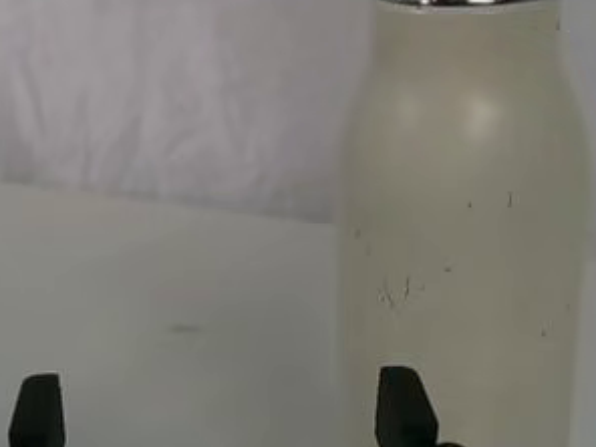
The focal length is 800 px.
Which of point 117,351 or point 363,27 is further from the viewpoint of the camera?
point 363,27

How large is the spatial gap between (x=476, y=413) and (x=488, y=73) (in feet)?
0.29

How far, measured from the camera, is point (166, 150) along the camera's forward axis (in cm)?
68.3

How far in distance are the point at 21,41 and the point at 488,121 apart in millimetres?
597

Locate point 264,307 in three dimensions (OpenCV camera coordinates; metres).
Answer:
(-0.021, 0.049, 0.483)

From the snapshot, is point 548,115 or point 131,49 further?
point 131,49

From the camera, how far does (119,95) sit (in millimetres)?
677

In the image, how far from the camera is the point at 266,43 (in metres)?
0.61

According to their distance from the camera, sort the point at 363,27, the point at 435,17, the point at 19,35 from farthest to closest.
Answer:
the point at 19,35
the point at 363,27
the point at 435,17

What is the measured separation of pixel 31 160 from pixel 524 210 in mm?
627

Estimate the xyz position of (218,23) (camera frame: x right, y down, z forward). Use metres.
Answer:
(-0.063, -0.160, 0.618)

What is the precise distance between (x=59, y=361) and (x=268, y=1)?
31.7 centimetres

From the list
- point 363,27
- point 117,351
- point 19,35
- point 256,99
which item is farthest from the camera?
point 19,35

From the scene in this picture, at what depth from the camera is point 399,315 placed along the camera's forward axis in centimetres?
21.3

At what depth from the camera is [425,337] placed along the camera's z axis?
0.21 metres

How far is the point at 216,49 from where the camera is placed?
0.63 meters

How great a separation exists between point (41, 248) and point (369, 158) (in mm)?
412

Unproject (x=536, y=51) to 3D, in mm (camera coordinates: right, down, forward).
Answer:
(57, -42, 197)

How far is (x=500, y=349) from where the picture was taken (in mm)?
211

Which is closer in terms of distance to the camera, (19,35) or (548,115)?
(548,115)

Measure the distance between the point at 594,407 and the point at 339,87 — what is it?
30.1 cm

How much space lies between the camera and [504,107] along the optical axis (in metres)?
0.19

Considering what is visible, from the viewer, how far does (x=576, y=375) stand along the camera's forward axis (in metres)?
0.42
